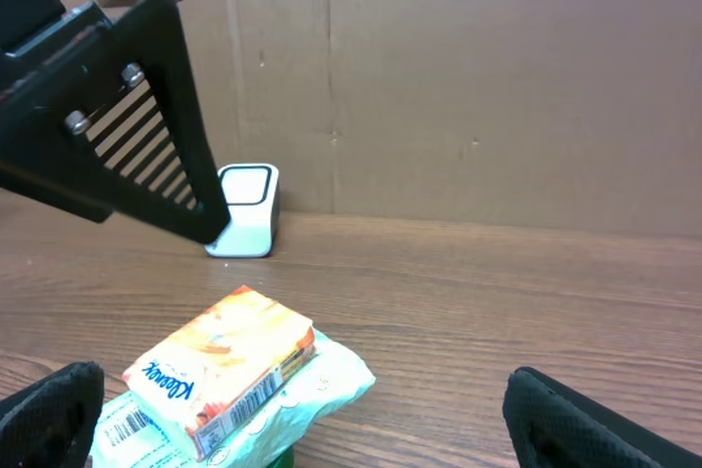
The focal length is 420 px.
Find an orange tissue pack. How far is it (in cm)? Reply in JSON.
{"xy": [209, 375], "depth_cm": 17.5}
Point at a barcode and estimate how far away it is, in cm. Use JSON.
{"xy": [264, 389], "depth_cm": 17.8}
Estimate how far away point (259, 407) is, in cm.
17.9
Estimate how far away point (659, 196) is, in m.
0.51
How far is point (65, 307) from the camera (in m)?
0.46
